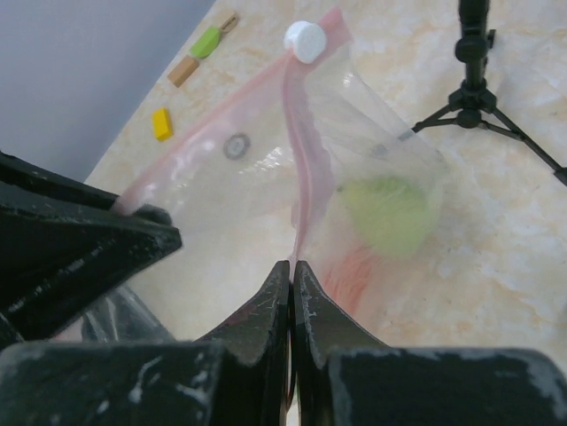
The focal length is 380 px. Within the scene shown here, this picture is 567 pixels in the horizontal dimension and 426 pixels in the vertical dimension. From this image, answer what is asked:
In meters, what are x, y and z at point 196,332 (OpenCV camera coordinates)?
(-0.104, 0.143, 0.464)

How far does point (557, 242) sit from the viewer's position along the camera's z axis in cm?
33.2

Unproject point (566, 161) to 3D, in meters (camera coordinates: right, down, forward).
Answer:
(0.271, -0.049, 0.350)

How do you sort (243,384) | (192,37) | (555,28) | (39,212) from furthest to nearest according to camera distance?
1. (192,37)
2. (555,28)
3. (39,212)
4. (243,384)

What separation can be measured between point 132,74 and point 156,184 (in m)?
0.57

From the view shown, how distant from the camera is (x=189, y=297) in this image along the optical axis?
1.591 ft

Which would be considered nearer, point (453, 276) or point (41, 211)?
point (41, 211)

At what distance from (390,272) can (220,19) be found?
1.599ft

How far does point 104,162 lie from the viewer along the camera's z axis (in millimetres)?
640

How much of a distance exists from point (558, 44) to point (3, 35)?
687mm

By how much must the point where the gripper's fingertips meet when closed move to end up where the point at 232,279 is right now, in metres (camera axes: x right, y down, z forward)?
(-0.065, 0.058, 0.318)

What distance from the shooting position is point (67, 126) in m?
0.65

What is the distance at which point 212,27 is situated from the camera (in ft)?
2.01

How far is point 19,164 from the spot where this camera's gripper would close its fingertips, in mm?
122

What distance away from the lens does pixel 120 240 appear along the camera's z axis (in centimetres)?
17.5

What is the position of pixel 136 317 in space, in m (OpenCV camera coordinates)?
(-0.189, 0.135, 0.504)

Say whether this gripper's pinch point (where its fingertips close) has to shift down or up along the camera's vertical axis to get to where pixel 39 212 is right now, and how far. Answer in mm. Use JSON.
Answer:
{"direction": "up", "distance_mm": 22}

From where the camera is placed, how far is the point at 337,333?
8.0cm

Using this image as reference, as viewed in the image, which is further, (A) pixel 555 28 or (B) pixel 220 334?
(A) pixel 555 28

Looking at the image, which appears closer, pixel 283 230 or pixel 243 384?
pixel 243 384

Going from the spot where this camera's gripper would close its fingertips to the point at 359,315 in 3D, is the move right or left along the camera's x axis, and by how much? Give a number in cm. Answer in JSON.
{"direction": "right", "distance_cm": 7.4}

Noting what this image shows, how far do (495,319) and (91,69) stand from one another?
2.187ft

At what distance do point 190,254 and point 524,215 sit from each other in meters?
0.39

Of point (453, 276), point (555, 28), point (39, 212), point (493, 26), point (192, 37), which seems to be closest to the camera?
point (39, 212)

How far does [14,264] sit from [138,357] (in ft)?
0.48

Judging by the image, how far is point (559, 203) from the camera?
13.45 inches

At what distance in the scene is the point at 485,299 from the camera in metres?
0.34
